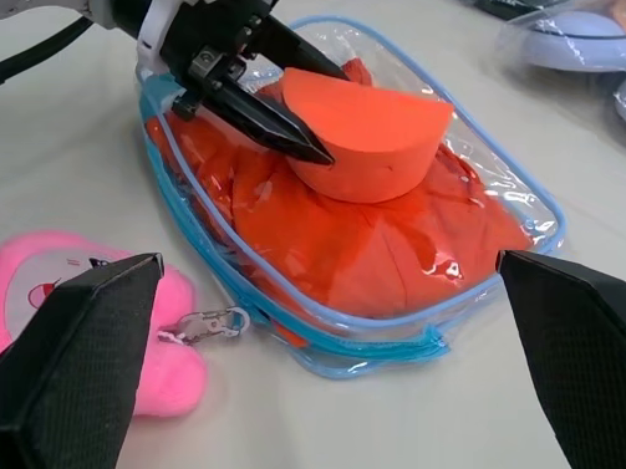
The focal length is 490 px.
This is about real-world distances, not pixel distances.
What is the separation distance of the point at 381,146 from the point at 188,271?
124 millimetres

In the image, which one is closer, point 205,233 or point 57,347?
point 57,347

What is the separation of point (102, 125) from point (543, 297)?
0.340m

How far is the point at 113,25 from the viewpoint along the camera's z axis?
0.265 metres

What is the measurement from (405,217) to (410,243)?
0.019m

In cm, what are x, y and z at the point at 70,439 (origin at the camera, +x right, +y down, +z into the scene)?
(-3.1, 2.6, 6.3)

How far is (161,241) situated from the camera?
0.923ft

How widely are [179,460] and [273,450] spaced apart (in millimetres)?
39

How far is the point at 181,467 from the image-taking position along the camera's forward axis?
0.203 metres

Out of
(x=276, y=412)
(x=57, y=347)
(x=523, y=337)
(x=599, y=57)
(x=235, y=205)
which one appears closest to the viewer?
(x=57, y=347)

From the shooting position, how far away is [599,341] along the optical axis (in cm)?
6.9

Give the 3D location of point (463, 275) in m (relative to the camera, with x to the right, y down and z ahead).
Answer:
(0.081, 0.022, 0.265)

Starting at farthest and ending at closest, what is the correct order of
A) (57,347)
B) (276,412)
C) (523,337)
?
(276,412)
(523,337)
(57,347)

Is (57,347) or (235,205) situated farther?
(235,205)

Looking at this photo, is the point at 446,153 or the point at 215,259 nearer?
the point at 215,259

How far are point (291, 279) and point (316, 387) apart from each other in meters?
0.052

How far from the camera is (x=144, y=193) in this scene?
30.7cm

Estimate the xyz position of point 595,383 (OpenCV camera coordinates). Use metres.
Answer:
(0.040, 0.021, 0.070)

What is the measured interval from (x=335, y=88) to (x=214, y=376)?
0.166 m

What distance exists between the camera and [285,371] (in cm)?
23.4

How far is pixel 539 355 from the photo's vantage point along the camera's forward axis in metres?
0.086

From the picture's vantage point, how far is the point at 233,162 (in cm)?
29.6

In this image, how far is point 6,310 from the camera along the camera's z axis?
173 millimetres
